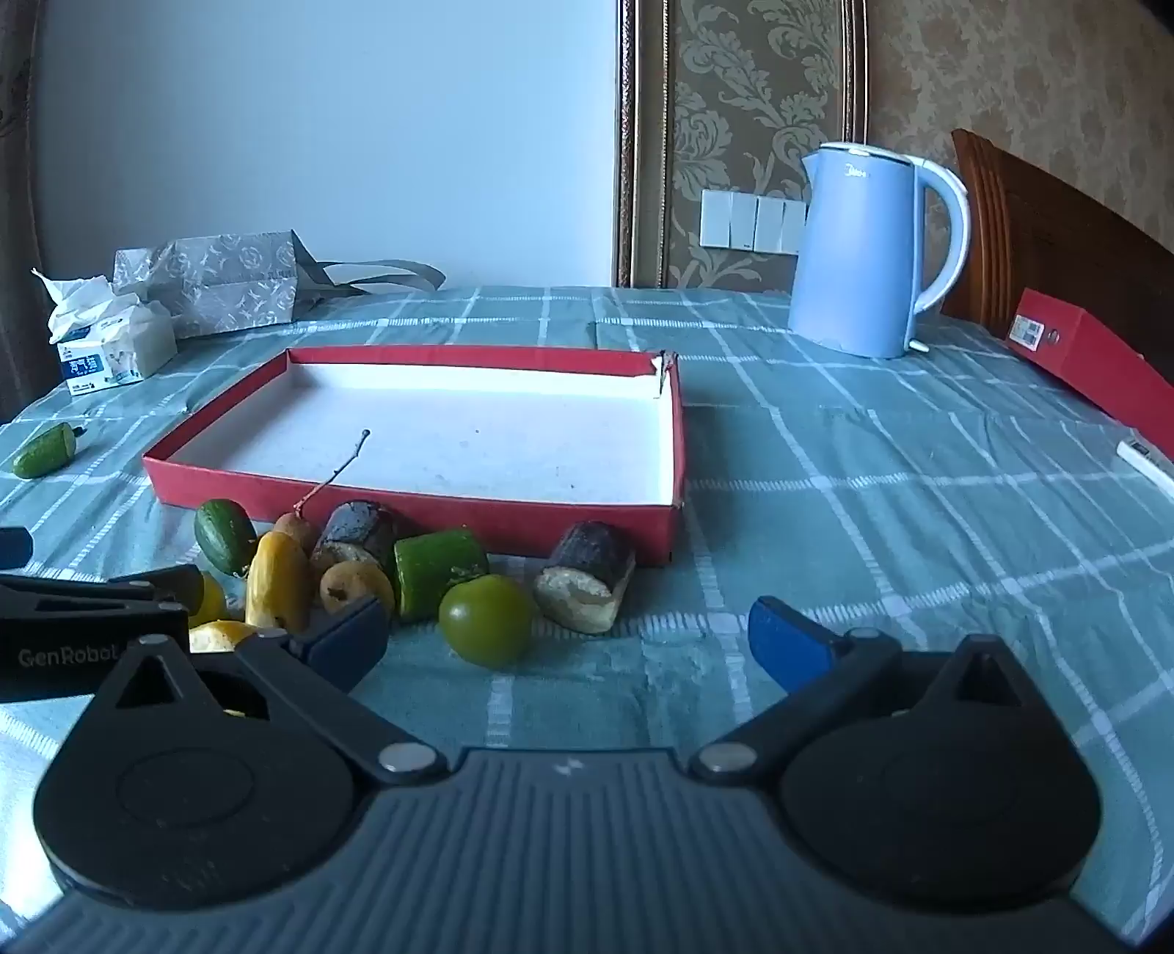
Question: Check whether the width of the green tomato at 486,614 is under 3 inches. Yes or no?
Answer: Yes.

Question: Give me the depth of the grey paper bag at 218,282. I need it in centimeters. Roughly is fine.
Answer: 56 centimeters, roughly.

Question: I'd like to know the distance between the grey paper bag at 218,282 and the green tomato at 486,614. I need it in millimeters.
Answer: Looks like 616 millimeters.

